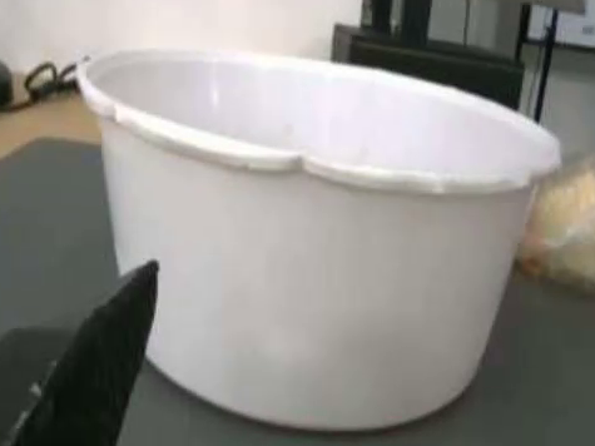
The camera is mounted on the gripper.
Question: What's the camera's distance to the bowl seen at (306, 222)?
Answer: I'd estimate 8.2 in.

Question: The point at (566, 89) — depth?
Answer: Roughly 112.4 in.

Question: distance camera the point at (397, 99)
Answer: That's 15.1 in.

